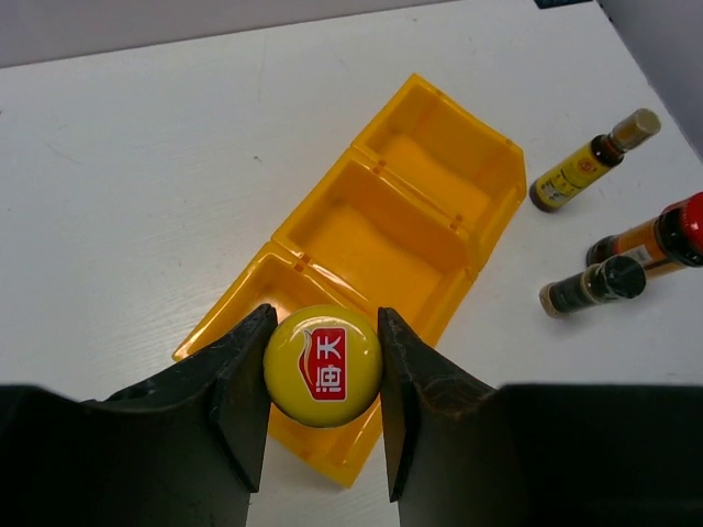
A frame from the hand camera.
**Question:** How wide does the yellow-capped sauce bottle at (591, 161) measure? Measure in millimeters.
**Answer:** approximately 36 mm

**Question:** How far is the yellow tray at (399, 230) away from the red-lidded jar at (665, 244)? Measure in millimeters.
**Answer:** approximately 255 mm

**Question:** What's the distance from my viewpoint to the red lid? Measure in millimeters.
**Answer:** approximately 388 mm

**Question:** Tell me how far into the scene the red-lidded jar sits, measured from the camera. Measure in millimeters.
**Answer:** approximately 411 mm

